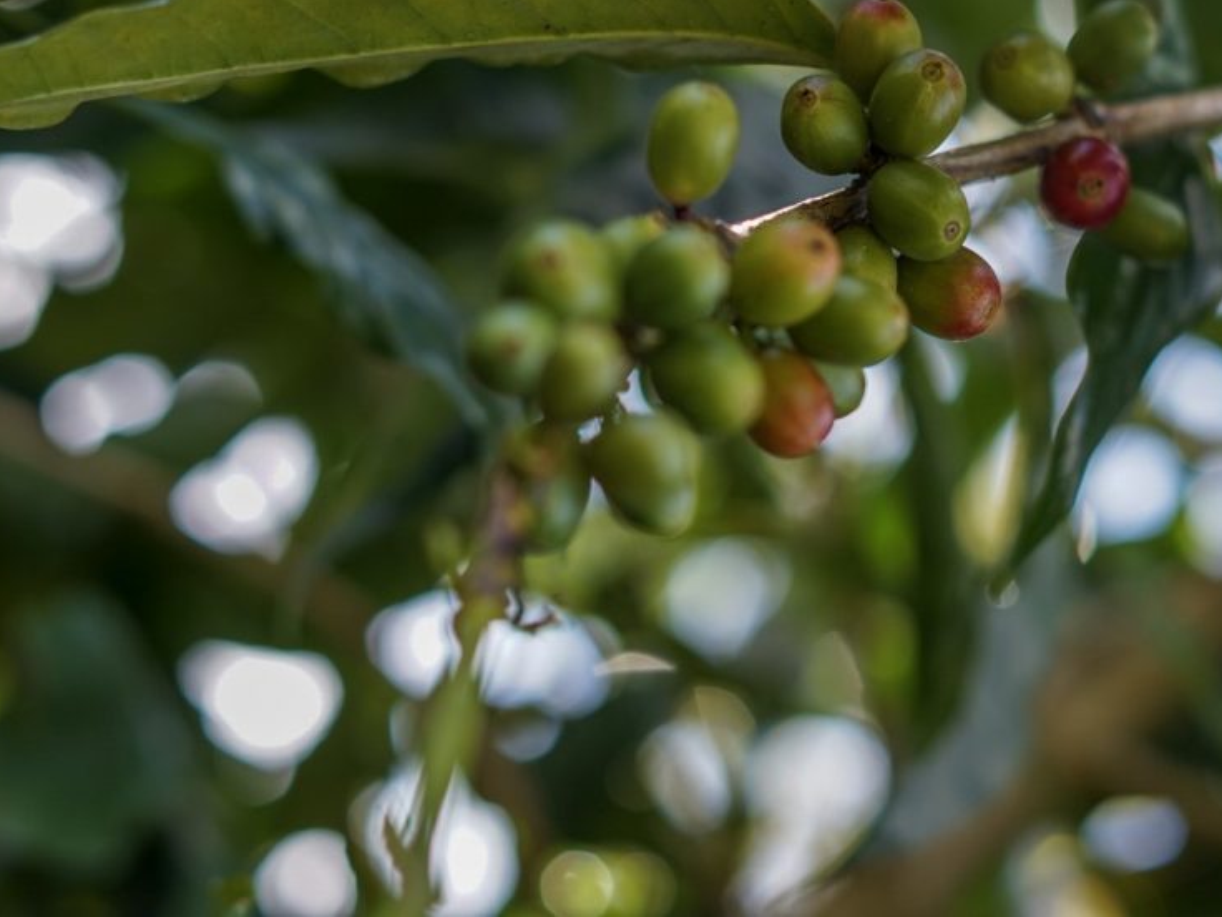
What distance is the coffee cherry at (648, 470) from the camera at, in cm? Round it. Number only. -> 30
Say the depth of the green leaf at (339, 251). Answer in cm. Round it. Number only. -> 45
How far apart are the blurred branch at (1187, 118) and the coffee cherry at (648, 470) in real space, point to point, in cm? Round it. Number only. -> 12
